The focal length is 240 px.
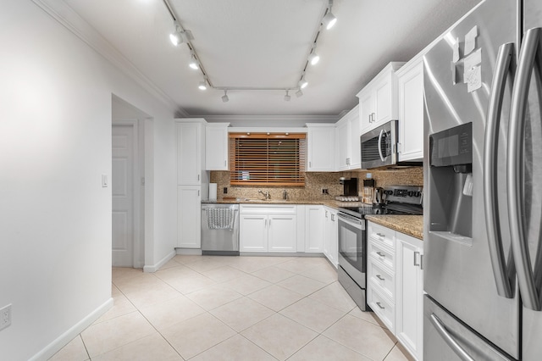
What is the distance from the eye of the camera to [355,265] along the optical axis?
249cm

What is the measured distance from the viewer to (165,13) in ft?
6.05

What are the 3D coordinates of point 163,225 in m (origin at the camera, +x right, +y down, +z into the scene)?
(-1.64, 0.69, 3.70)

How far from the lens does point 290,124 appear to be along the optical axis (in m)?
4.69

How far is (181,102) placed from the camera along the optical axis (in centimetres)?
389

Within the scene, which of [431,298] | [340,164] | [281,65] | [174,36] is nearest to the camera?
[431,298]

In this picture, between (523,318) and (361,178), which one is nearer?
(523,318)

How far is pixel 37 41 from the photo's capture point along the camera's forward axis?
1.63 m

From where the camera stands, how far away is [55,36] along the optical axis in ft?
5.80

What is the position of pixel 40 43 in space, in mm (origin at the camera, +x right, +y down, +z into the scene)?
(-1558, -923, 1645)

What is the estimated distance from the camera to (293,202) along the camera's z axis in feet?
13.2

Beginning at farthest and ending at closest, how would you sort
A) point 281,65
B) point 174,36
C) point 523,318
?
point 281,65
point 174,36
point 523,318

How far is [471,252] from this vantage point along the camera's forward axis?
81 centimetres

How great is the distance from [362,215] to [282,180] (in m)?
2.43

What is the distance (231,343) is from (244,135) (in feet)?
10.9

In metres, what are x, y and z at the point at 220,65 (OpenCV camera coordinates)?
(-0.55, -1.24, 2.64)

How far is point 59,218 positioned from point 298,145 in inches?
142

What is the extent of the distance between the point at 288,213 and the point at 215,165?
1.53 metres

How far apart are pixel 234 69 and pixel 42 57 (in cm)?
161

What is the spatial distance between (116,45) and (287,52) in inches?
63.1

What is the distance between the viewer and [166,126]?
377 cm

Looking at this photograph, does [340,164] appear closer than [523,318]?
No

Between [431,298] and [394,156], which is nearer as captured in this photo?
[431,298]
